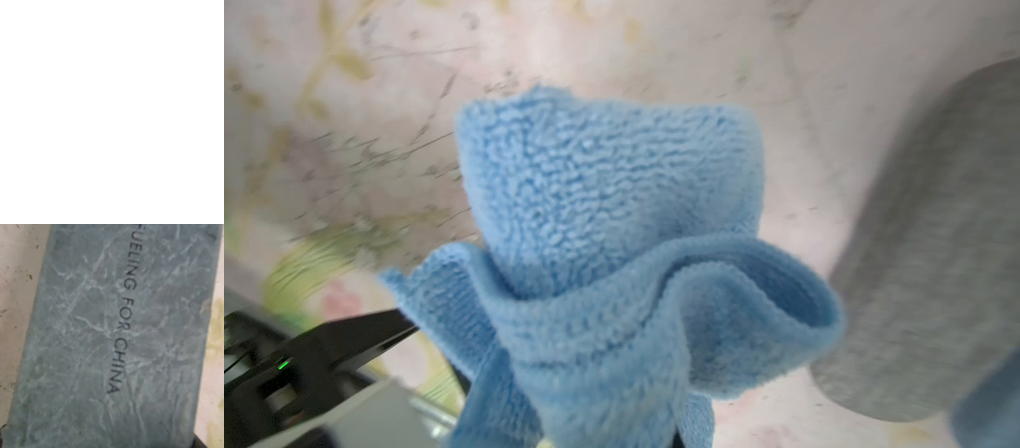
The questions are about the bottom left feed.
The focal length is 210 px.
Measured from the camera, the eyeglass case @ column 114, row 329 is 0.072 meters away.
Measured from the camera, the spot at pixel column 126, row 287 is 0.073 meters away.
Measured from the camera, the spot at pixel column 153, row 229 is 0.074 meters away.
